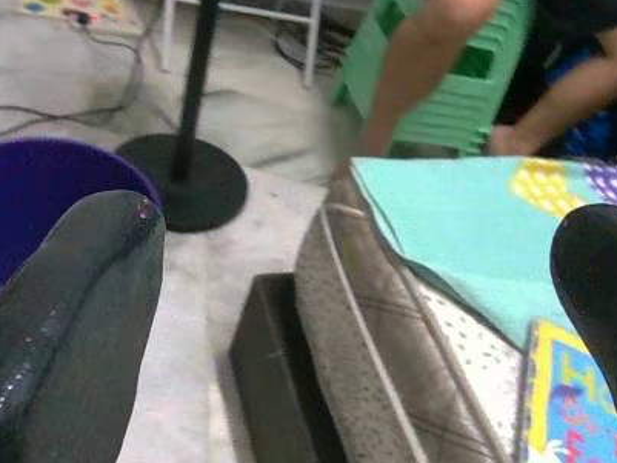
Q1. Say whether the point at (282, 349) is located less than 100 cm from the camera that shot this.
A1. yes

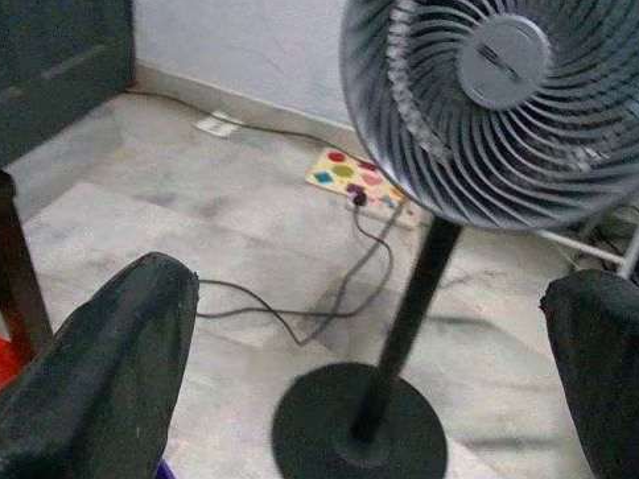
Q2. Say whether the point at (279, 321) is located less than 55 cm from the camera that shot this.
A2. no

